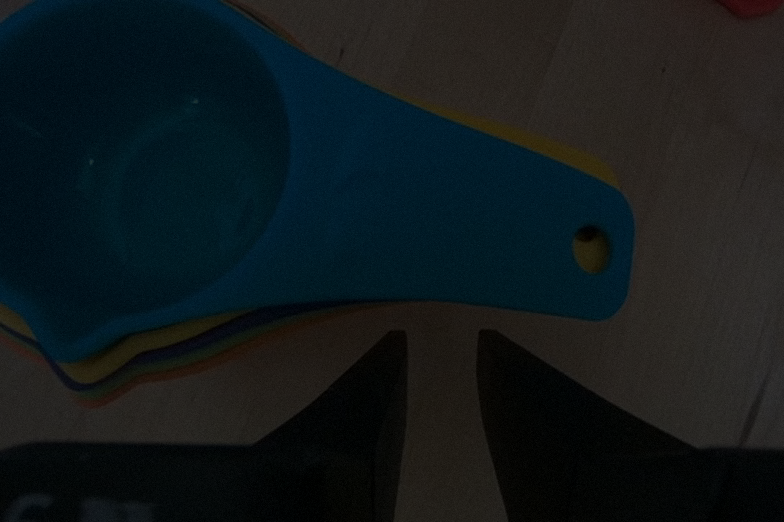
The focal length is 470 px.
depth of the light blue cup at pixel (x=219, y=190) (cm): 11
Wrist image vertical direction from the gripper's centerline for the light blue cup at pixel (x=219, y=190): up
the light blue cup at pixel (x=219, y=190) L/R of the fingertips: left
